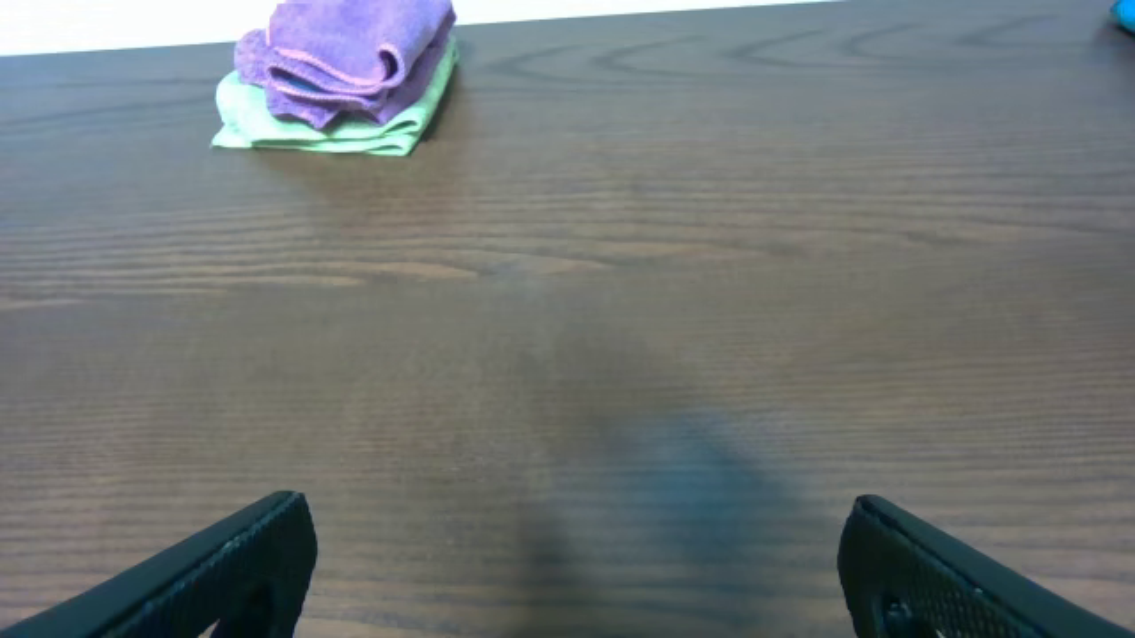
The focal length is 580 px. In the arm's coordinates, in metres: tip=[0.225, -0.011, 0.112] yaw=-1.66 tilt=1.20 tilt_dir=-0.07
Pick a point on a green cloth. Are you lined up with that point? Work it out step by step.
Green cloth: at (254, 130)
Where the gripper would land if lowered straight down: below the picture
Offset right in the picture ≈ -0.226 m
Offset up in the picture ≈ 0.328 m
Picture right, in the arm's axes = (cos(yaw), sin(yaw)) = (cos(-1.66), sin(-1.66)) = (-0.089, -0.996)
Picture up, in the arm's axes = (-sin(yaw), cos(yaw)) = (0.996, -0.089)
Move = offset right · picture right + offset up · picture up = -0.226 · (-0.089, -0.996) + 0.328 · (0.996, -0.089) = (0.347, 0.196) m
Goal = tip + move = (0.225, -0.011) + (0.347, 0.196) = (0.572, 0.185) m
Distance to move = √(0.347² + 0.196²) = 0.399 m
Lined up (within 0.02 m)? 0.399 ≥ 0.02, so no
